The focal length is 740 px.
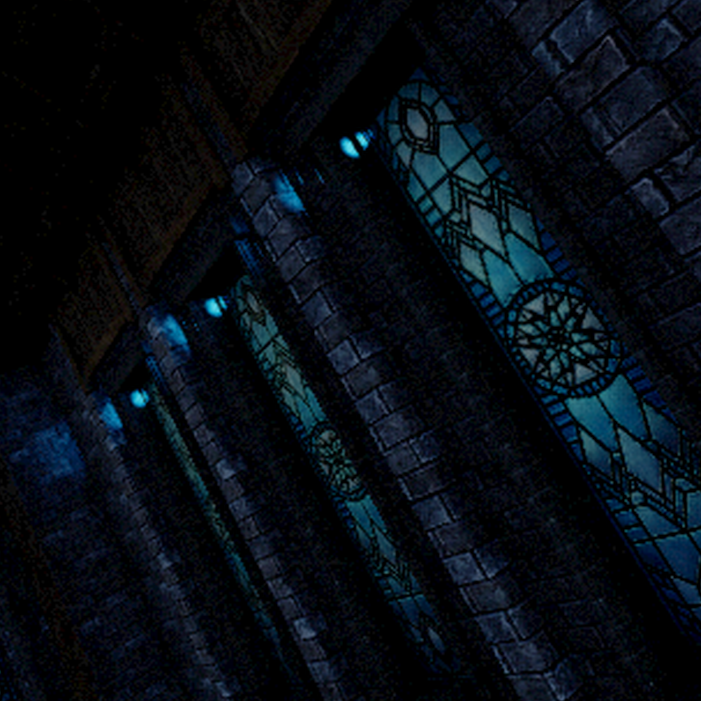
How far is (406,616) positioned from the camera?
7.90 m

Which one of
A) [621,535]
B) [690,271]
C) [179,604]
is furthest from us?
[179,604]

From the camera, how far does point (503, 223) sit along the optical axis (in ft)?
18.6

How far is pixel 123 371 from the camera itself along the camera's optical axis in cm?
1021

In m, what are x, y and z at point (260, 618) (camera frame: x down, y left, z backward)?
(3.65, 1.33, -10.22)

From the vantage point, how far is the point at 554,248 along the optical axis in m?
5.47

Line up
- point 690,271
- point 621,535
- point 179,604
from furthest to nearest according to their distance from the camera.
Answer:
point 179,604 → point 621,535 → point 690,271

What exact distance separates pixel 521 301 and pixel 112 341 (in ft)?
20.3

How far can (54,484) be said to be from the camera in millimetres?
11893

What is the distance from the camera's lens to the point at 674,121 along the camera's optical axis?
4.19m

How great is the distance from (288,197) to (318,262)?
69 cm

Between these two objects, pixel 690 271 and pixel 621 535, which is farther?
pixel 621 535

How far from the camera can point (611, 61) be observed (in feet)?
14.1

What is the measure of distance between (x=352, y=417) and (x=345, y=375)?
2.23 feet

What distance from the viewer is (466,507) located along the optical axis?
6291 millimetres

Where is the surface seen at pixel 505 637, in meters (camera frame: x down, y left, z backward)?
(2.22, -1.11, -6.23)

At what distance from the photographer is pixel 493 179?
562 centimetres

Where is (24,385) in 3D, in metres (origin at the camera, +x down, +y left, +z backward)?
(0.63, 5.82, -12.27)

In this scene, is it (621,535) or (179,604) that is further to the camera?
(179,604)

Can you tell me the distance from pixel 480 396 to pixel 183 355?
4.21 meters

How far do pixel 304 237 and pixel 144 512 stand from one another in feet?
20.1

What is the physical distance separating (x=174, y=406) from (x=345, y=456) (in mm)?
2920
